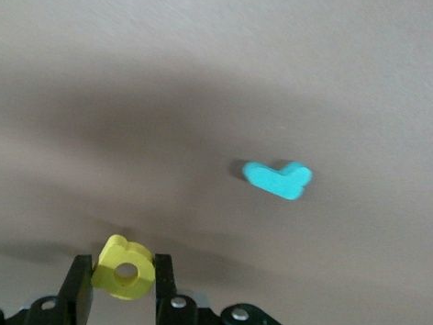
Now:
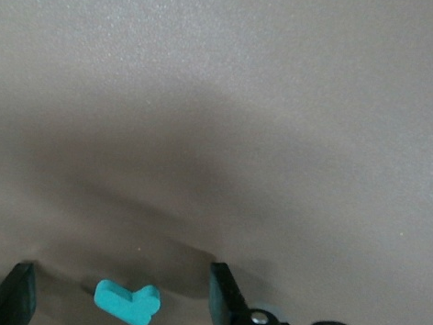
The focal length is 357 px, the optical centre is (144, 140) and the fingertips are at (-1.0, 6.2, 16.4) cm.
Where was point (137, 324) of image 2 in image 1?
[289, 196]
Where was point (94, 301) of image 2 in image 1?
[248, 180]
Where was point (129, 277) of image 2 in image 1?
[272, 157]
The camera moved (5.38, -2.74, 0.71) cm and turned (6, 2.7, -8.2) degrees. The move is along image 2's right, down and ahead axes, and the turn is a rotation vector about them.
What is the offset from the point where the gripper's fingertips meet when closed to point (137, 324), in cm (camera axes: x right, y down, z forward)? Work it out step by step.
Match in image 1: (289, 196)
Lens distortion: small
Corrected for the turn = (289, 196) rotated by (-6, -2.7, 8.2) degrees = (261, 253)
Shift in x = 261 - 137 = 124 px
Pixels from centre = 261 - 144 = 117 px
Depth = (focal length * move right - pixels from centre * move ahead) / shift = (357 * 5.38 - 117 * 0.71) / 124 = (1920.66 - 83.07) / 124 = 1837.59 / 124 = 14.8 cm
Right of the camera = (x - centre x) * depth / focal length = (137 - 144) * 14.8 / 357 = -0.3 cm
Down from the camera = (y - centre y) * depth / focal length = (324 - 140) * 14.8 / 357 = 7.6 cm
Offset = (right, down, depth) - fingertips = (-0.3, 7.6, 14.8) - (-1.0, 6.2, 16.4) = (0.7, 1.4, -1.6) cm
Between the fingers? maybe
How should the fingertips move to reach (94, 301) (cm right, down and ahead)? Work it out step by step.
Match in image 1: (248, 180)
Lens distortion: small
Corrected for the turn = (248, 180) rotated by (-6, -2.7, 8.2) degrees = (222, 231)
Shift in x = 222 - 94 = 128 px
Pixels from centre = 222 - 144 = 78 px
Depth = (focal length * move right - pixels from centre * move ahead) / shift = (357 * 5.38 - 78 * 0.71) / 128 = (1920.66 - 55.38) / 128 = 1865.28 / 128 = 14.6 cm
Right of the camera = (x - centre x) * depth / focal length = (94 - 144) * 14.6 / 357 = -2.0 cm
Down from the camera = (y - centre y) * depth / focal length = (301 - 140) * 14.6 / 357 = 6.6 cm
Offset = (right, down, depth) - fingertips = (-2.0, 6.6, 14.6) - (-1.0, 6.2, 16.4) = (-1.0, 0.4, -1.8) cm
Between the fingers? yes
